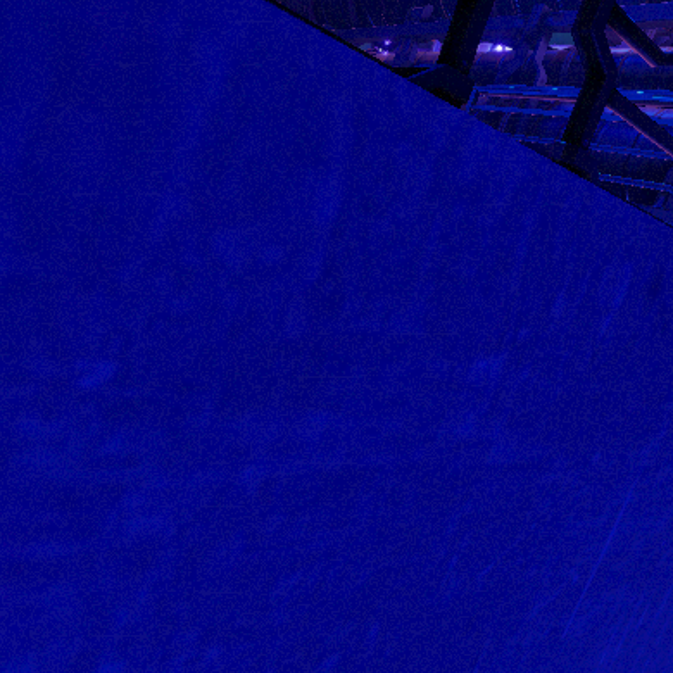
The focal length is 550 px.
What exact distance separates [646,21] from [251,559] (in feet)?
23.9

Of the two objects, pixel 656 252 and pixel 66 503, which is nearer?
pixel 66 503

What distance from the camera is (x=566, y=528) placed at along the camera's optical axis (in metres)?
1.93

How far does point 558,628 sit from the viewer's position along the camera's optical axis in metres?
2.23

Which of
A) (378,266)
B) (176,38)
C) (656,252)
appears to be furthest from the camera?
(656,252)

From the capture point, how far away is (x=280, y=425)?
100 centimetres

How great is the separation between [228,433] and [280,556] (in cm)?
34

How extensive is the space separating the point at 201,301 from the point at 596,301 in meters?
1.11

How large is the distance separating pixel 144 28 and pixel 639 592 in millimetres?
3030

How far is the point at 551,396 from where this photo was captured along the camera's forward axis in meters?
1.53

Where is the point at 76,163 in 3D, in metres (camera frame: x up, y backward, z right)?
(0.21, -0.64, -0.31)

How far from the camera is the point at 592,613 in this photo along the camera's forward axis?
7.89 feet

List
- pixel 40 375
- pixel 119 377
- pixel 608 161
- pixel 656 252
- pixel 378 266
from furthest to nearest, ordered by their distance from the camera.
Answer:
pixel 608 161 > pixel 656 252 > pixel 378 266 > pixel 119 377 > pixel 40 375

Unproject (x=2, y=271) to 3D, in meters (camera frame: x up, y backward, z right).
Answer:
(0.08, -0.64, -0.40)

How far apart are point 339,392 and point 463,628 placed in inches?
43.0

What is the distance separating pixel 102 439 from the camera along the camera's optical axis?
803 mm

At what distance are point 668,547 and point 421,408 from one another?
7.10 feet

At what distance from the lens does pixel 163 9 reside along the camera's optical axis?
0.62 meters

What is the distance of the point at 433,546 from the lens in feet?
4.81

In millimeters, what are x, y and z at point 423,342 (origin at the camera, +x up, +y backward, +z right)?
(-7, -1137, 176)

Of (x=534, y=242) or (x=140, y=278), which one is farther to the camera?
(x=534, y=242)

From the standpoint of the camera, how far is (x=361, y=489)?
3.94 ft

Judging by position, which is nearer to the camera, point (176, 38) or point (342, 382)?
point (176, 38)
